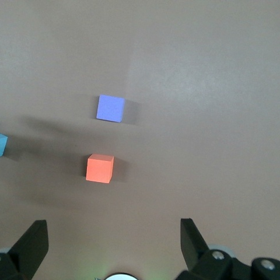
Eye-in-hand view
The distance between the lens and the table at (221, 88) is 609 mm.
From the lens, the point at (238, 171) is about 646 mm away.
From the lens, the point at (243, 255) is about 689 mm away.
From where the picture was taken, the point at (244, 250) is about 686 mm away.
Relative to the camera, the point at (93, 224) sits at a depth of 682 mm.
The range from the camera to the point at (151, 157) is 643 mm.
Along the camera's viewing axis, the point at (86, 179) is 657 mm out.
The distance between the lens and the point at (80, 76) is 609 mm.
